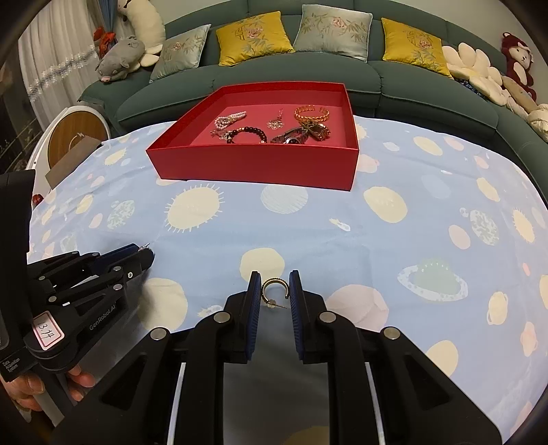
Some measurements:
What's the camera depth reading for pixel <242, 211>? Roughly 19.9 centimetres.
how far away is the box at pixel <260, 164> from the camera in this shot Somewhere near 20.1 centimetres.
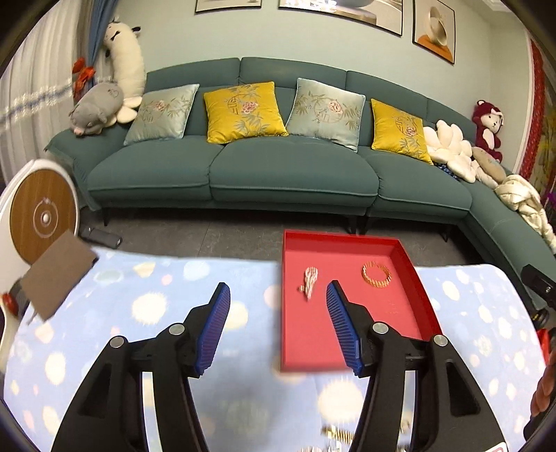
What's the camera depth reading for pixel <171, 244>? Roughly 94.4 centimetres.
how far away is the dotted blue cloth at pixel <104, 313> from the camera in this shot Somewhere near 25.2 centimetres.
